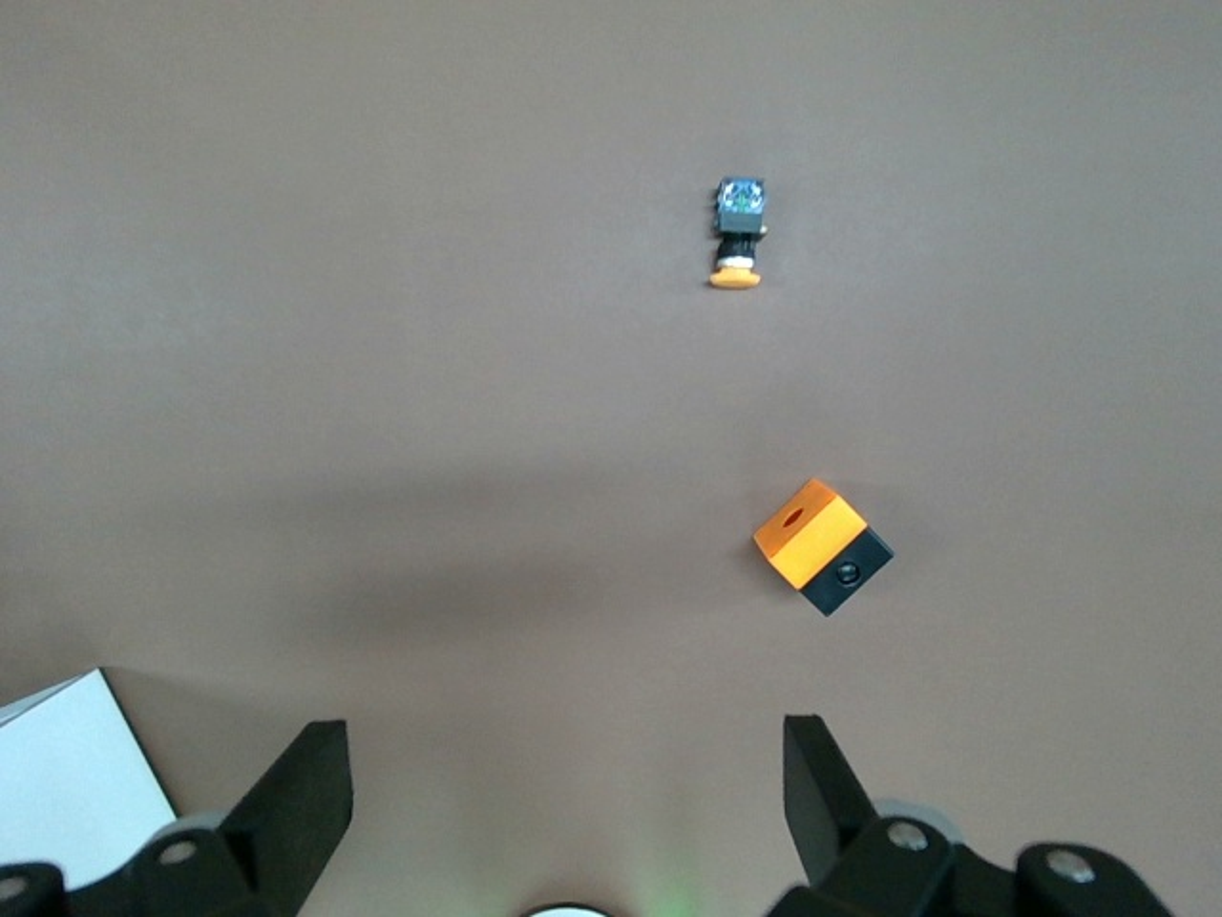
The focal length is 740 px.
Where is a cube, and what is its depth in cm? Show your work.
Pixel: (821, 545)
Edge pixels: (784, 506), (858, 586)
Size in pixels = √((858 − 784)² + (586 − 506)²) = 109 px
Physical size ≈ 8.7 cm
Distance from the camera = focal length × physical size / size in pixels = 740 × 8.7 / 109 = 59.1 cm
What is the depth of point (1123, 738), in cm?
65.3
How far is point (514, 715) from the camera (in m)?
0.659
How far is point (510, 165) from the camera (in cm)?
57.8
